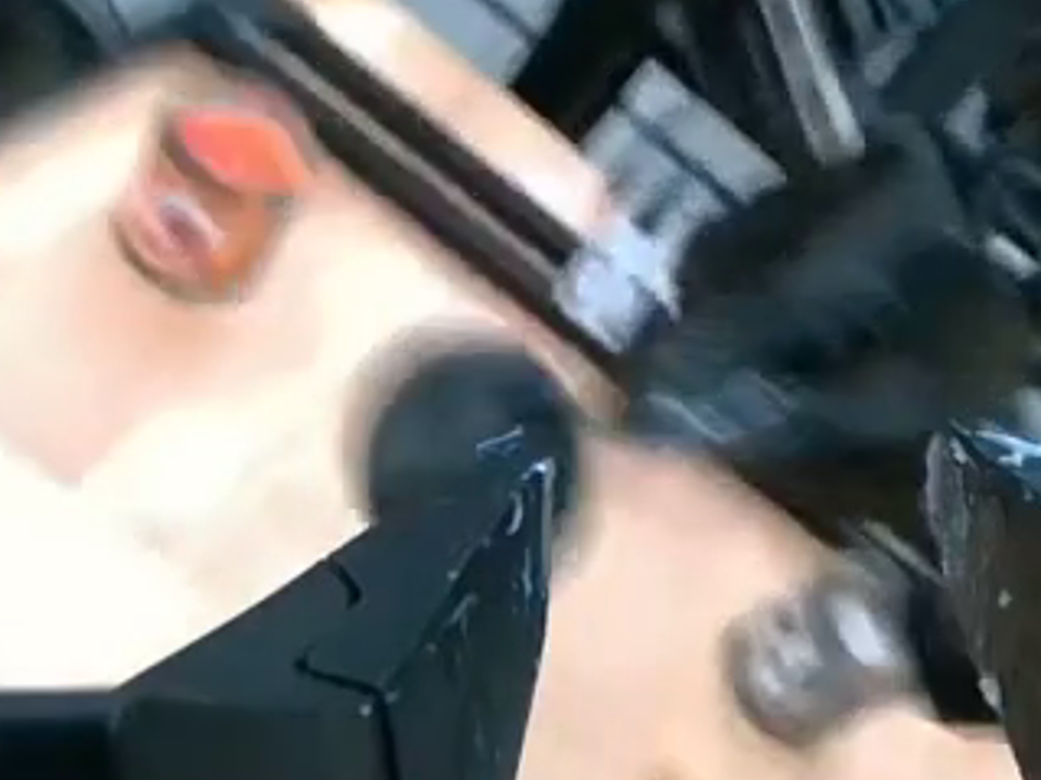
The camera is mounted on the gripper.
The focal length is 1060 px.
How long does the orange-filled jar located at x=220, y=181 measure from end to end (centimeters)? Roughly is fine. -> About 11 cm.
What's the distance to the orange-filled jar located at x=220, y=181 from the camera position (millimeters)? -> About 489 mm.
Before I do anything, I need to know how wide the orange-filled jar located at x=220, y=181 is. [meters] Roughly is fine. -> About 0.07 m.
